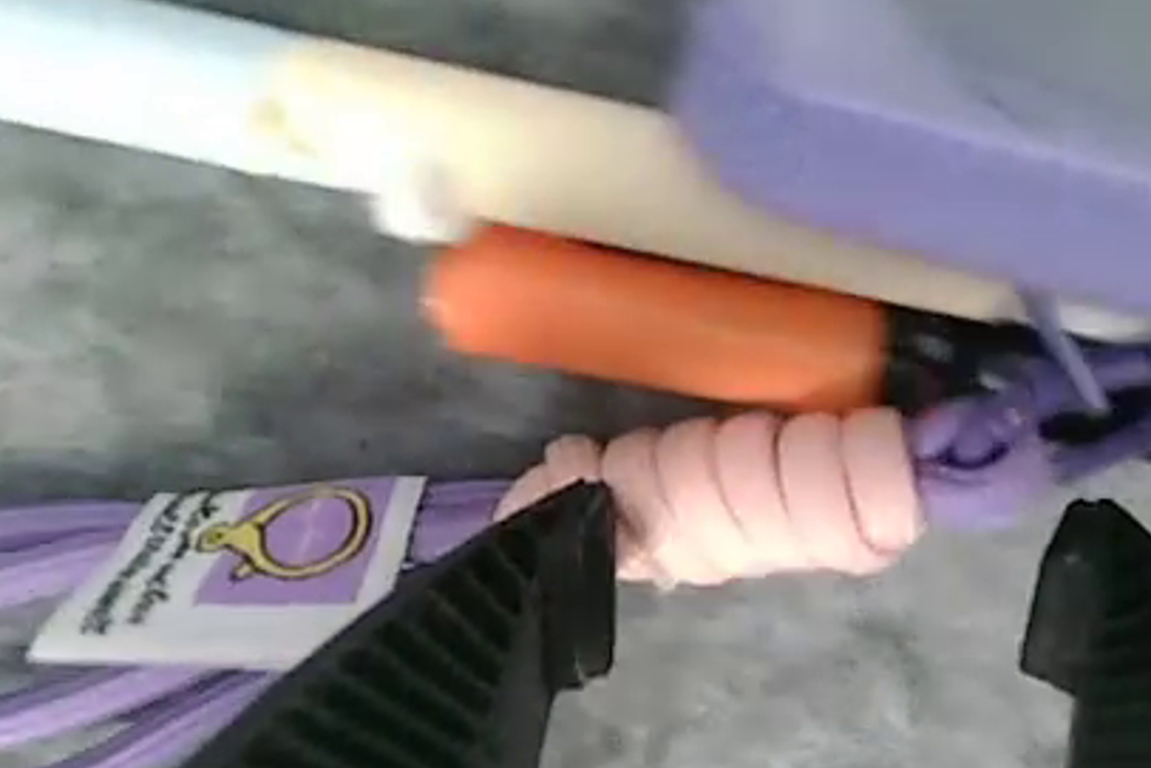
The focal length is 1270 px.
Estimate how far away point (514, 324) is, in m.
0.122
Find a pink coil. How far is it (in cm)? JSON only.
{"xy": [741, 491], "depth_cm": 12.5}
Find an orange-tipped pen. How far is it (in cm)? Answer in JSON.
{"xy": [644, 321], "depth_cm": 12.3}
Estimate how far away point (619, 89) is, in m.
0.116
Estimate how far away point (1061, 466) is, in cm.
12.5
